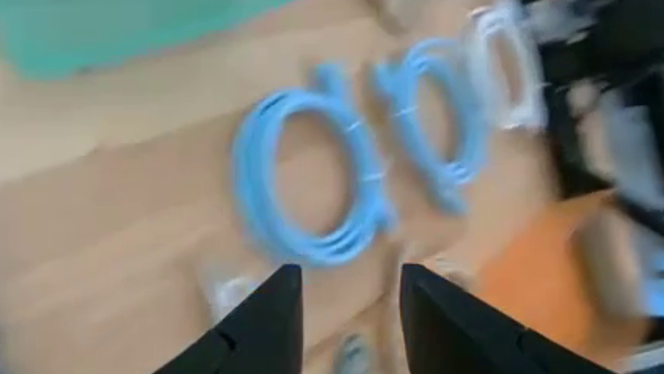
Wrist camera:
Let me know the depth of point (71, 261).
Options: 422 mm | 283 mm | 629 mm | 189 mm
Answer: 283 mm
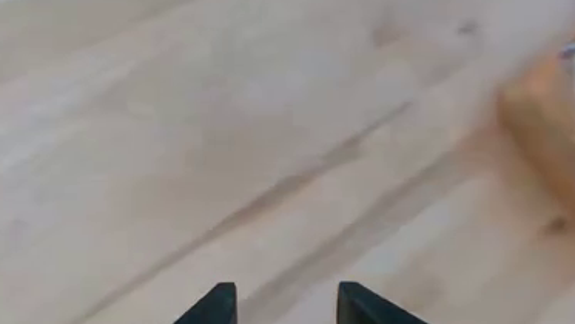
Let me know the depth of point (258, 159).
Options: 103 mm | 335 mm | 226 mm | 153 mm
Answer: 335 mm
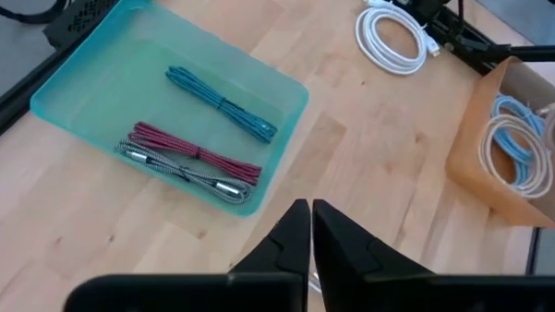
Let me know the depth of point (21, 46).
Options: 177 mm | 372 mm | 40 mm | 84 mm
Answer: 372 mm
